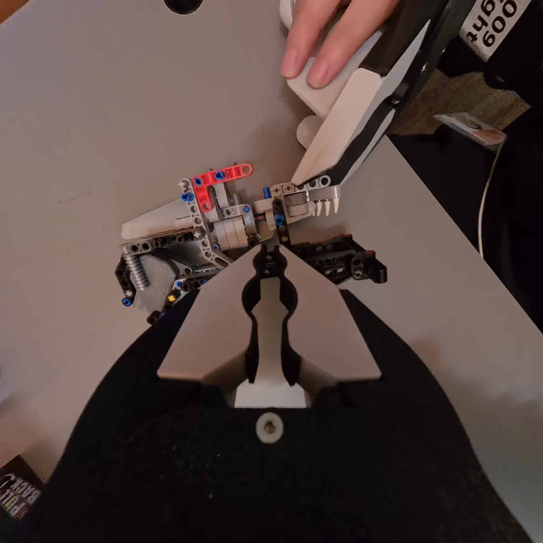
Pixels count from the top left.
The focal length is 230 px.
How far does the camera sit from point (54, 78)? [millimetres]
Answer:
Estimated at 198 mm.
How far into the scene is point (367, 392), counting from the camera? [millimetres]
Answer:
61 mm, roughly.
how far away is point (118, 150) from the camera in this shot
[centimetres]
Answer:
It's 20.0 cm away.
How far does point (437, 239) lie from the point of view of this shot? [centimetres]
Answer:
I'd estimate 20.5 cm.
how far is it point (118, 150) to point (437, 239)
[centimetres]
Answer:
Around 29.4 cm.
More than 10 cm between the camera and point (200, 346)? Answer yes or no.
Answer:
No.
